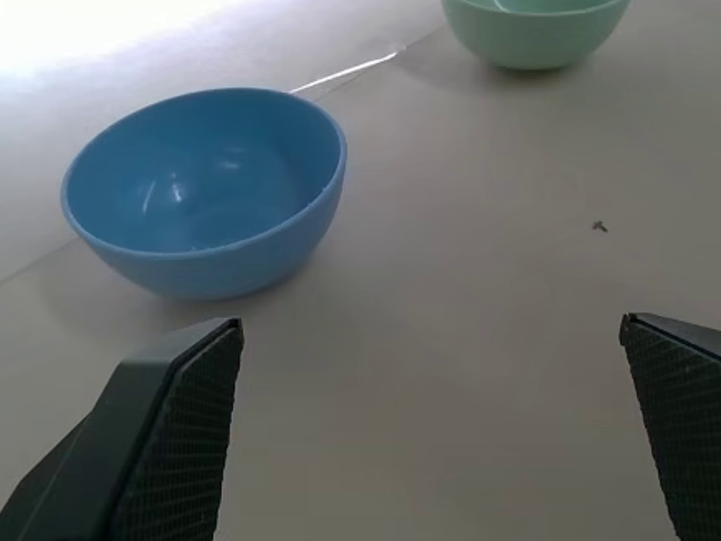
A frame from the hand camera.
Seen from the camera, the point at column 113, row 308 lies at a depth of 31 cm.
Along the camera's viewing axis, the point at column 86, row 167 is 30 cm out.
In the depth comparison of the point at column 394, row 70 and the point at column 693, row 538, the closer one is the point at column 693, row 538.
